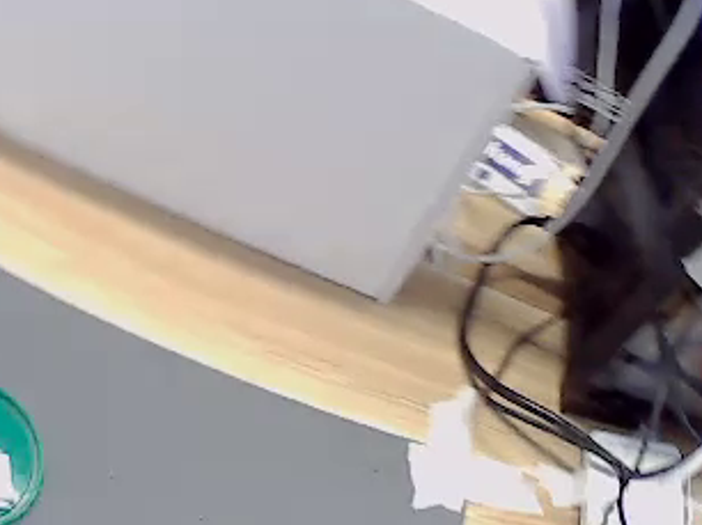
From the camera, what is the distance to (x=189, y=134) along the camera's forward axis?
0.357 meters

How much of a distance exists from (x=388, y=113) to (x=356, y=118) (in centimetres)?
1.7

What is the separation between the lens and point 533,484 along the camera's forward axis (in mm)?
357

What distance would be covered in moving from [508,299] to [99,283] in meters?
0.281

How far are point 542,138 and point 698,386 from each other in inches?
13.71

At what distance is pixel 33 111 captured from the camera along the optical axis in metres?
0.368

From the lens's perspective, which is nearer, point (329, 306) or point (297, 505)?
point (297, 505)

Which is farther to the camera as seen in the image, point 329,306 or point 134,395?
point 329,306

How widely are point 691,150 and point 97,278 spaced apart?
36.8 cm

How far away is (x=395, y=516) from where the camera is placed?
316mm

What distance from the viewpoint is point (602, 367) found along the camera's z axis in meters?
0.380

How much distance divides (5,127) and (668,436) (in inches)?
21.20

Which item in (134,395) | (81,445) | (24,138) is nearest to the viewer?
(81,445)

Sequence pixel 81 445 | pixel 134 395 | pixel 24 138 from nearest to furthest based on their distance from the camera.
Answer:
pixel 81 445 → pixel 134 395 → pixel 24 138

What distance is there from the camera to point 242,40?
30.9 centimetres

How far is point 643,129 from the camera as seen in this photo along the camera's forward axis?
41.0 centimetres

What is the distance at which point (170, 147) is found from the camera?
0.367 metres

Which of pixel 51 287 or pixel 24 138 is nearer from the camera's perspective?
pixel 51 287

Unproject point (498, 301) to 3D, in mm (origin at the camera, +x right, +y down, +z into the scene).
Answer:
(107, 29, 459)

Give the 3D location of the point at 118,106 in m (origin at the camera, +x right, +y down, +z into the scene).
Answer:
(-0.135, -0.090, 0.354)

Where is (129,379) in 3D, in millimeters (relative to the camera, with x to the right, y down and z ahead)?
(-113, 62, 319)

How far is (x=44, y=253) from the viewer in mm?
350

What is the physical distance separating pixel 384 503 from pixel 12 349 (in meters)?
0.212
